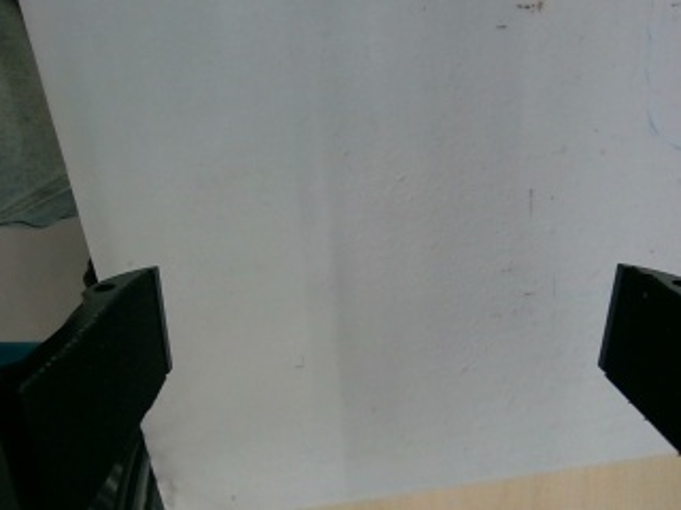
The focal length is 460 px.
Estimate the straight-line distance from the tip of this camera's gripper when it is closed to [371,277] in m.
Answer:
0.145

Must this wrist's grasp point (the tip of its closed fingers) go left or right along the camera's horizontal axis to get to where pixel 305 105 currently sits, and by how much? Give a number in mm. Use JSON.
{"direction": "left", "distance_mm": 25}

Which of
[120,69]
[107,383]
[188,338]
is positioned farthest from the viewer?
[188,338]

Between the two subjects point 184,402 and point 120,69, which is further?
point 184,402

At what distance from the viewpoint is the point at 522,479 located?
0.317 m

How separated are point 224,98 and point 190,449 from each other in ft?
0.672

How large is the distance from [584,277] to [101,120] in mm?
275

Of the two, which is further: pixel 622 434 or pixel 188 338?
pixel 622 434

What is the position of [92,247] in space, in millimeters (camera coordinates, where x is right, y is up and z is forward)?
(-132, 4, 242)

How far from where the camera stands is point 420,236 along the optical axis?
254 millimetres

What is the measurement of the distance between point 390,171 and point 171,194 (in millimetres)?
115

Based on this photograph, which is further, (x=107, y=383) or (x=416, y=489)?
(x=416, y=489)

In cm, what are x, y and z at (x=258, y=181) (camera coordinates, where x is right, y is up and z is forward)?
(-4.3, 3.8, 23.9)

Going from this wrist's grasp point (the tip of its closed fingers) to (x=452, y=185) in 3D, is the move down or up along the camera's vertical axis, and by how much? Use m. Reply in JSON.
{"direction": "up", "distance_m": 0.045}

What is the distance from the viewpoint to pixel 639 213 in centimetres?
26.1

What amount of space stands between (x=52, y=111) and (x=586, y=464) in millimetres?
376

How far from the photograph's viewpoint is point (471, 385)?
0.281 meters

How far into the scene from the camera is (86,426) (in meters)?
0.070

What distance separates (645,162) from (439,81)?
12.4 centimetres

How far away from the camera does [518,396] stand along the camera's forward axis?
0.936 feet

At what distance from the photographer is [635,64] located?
0.239 metres

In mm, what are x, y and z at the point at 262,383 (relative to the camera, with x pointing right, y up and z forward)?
(-46, -75, 270)

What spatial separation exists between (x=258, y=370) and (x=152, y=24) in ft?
0.619

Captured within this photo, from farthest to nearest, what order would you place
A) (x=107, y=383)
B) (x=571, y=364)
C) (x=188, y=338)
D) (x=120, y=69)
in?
(x=571, y=364)
(x=188, y=338)
(x=120, y=69)
(x=107, y=383)

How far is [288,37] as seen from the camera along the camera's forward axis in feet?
0.730

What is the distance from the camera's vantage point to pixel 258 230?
0.807 ft

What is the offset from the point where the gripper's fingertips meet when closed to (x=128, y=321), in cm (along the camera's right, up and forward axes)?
(-4.6, -0.4, -2.9)
